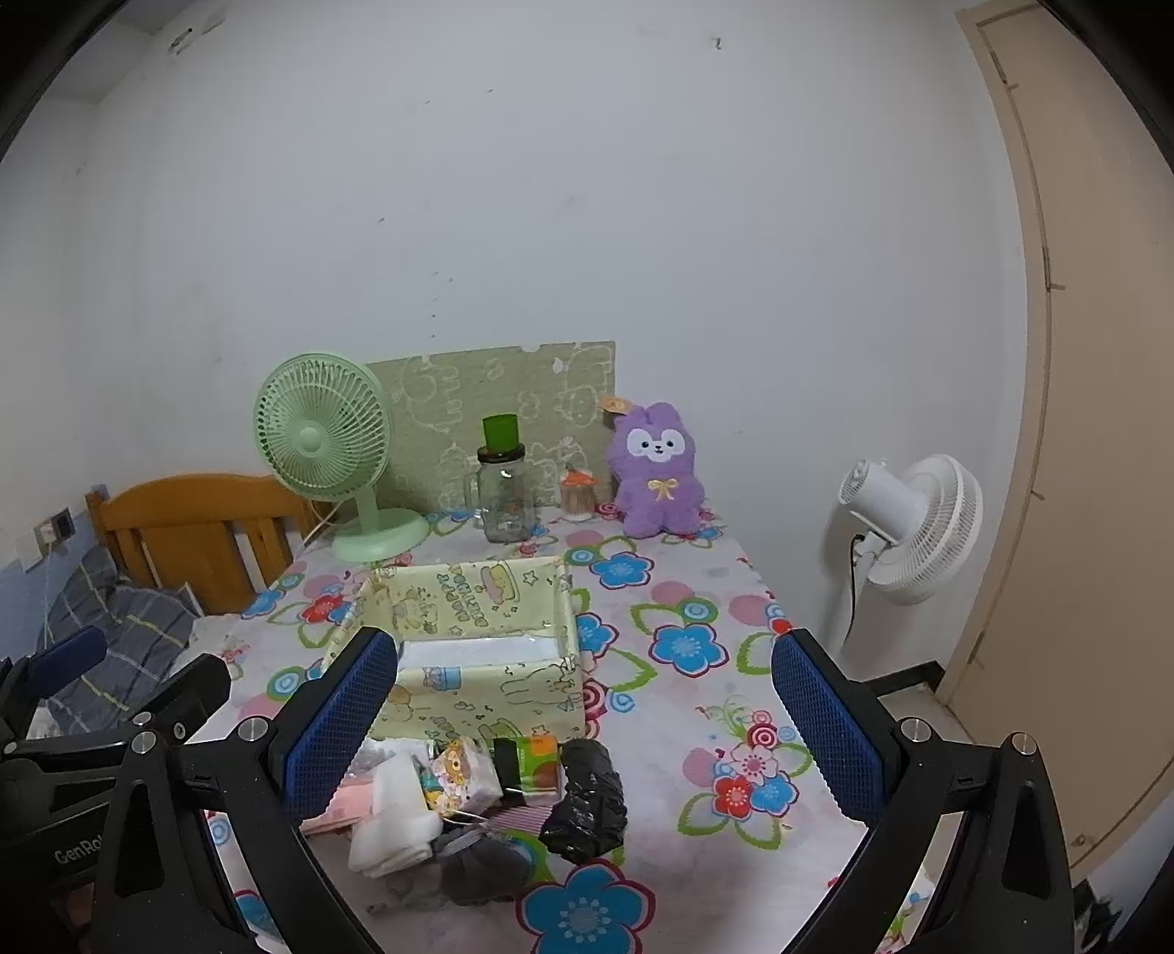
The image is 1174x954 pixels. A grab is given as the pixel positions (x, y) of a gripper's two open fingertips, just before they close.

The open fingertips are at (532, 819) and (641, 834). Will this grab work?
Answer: Yes

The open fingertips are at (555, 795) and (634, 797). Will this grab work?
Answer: Yes

